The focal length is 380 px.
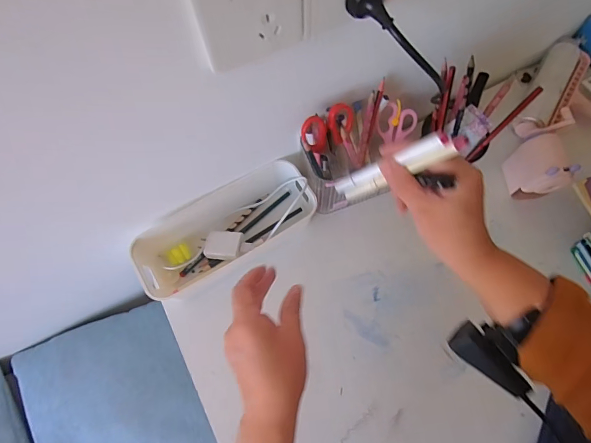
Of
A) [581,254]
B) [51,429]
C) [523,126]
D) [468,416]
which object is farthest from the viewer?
[51,429]

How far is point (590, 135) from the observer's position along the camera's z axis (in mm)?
588

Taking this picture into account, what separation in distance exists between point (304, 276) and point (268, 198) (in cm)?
13.1

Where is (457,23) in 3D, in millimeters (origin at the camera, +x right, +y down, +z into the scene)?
(538, -659, 1246)

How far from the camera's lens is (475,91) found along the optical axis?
47.8 cm

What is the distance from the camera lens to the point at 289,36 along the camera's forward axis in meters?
0.328

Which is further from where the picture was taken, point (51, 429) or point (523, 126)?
point (51, 429)

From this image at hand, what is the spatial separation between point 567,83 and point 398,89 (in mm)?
311

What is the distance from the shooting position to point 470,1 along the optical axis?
1210 mm

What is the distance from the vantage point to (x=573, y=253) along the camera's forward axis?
530mm

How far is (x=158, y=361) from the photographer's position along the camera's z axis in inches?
24.78

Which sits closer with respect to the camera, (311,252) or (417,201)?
(417,201)

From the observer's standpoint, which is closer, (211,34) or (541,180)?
(211,34)

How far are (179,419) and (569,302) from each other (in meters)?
0.560

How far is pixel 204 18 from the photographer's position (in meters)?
0.277

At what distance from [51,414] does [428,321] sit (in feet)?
2.031

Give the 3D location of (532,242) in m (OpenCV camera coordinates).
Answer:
(0.352, 0.032, 0.555)

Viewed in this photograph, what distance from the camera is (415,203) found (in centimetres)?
31.7

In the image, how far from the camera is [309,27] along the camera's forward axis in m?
0.327

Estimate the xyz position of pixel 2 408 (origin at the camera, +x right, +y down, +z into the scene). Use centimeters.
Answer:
(-49.0, 31.3, 65.5)

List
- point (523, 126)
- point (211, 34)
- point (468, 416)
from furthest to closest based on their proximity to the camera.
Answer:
1. point (523, 126)
2. point (468, 416)
3. point (211, 34)

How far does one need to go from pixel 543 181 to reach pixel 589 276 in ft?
0.481

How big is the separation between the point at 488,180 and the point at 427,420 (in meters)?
0.358
